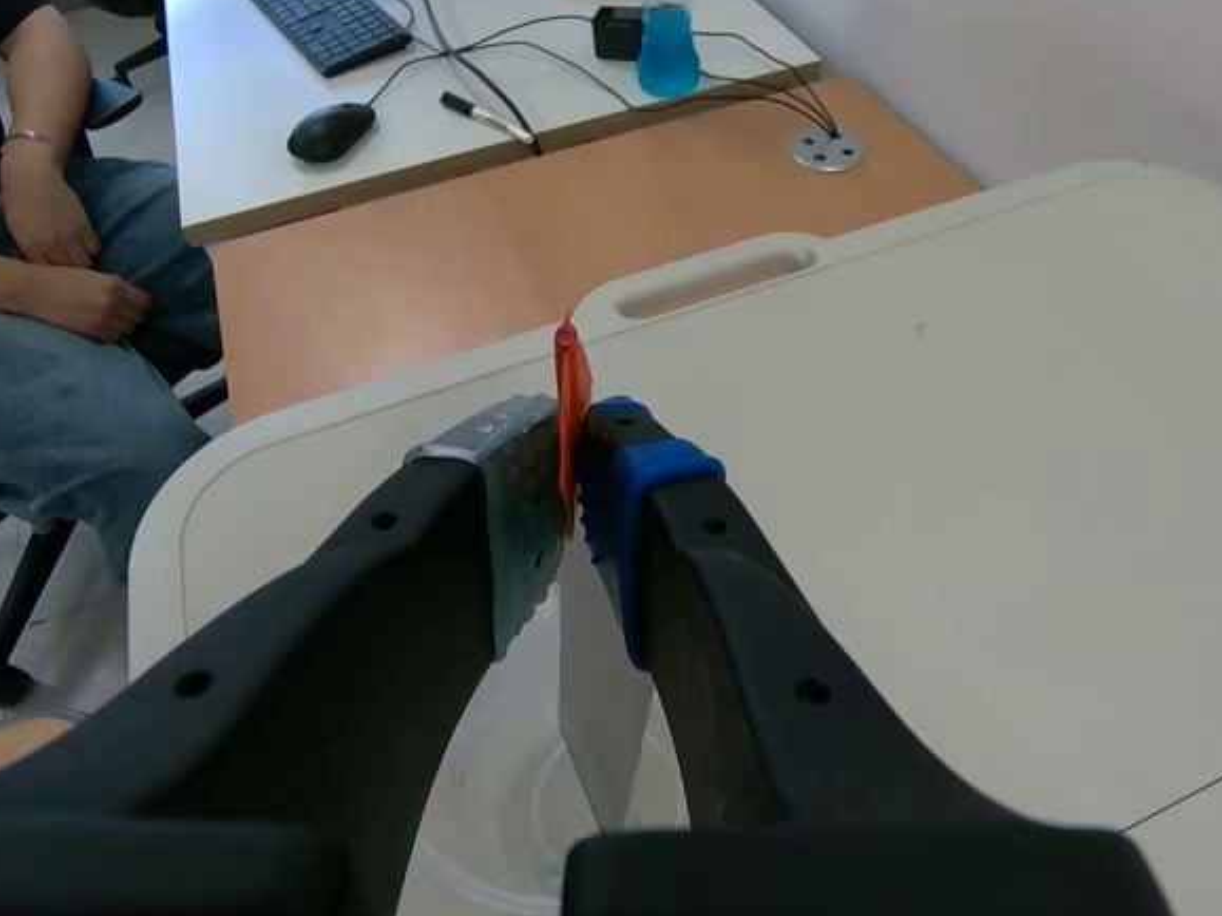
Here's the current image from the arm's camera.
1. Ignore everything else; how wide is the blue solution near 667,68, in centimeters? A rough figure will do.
About 6 centimeters, judging by the image.
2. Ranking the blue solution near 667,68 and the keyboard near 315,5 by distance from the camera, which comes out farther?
The keyboard is further.
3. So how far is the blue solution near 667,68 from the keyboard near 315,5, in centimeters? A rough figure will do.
Somewhere around 49 centimeters.
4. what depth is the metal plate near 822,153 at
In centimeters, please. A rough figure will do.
About 83 centimeters from the camera.
